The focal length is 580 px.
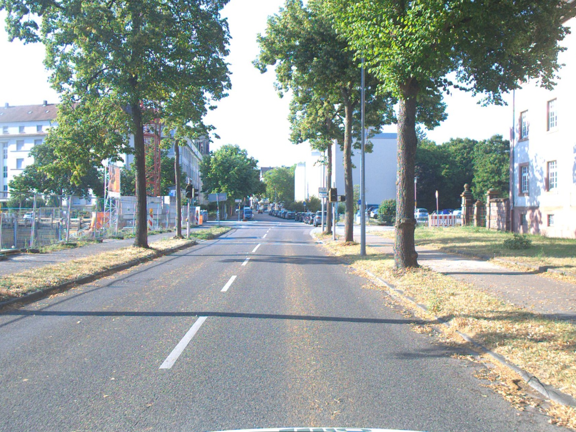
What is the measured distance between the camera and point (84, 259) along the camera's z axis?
1774cm

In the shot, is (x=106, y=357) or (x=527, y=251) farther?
(x=527, y=251)

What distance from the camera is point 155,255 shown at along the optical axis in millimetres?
21453

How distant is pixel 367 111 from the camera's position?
23.3 meters

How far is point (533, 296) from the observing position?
10.2 metres

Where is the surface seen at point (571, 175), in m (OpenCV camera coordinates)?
(15.02, -2.04, 30.59)

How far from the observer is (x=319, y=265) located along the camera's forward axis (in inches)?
703

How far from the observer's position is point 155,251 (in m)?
22.1

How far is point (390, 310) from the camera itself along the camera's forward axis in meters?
9.57

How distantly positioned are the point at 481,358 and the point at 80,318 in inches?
229

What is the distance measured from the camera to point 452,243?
82.9ft

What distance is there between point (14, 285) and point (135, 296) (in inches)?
96.1

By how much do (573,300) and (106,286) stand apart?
939 cm

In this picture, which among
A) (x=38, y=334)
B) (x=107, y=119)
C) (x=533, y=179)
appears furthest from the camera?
(x=533, y=179)

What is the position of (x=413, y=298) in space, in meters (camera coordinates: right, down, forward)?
(2.28, 1.43, 10.51)

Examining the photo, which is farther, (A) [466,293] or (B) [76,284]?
(B) [76,284]

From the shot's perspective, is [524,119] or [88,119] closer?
[88,119]

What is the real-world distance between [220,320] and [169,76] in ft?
46.8

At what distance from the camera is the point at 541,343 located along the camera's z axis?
21.2 ft

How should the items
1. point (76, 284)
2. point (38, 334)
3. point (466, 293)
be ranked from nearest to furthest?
point (38, 334) < point (466, 293) < point (76, 284)

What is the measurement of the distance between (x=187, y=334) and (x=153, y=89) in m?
14.6

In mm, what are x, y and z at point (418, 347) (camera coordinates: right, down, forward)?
(1550, 1488, 6887)

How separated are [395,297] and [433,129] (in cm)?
1730
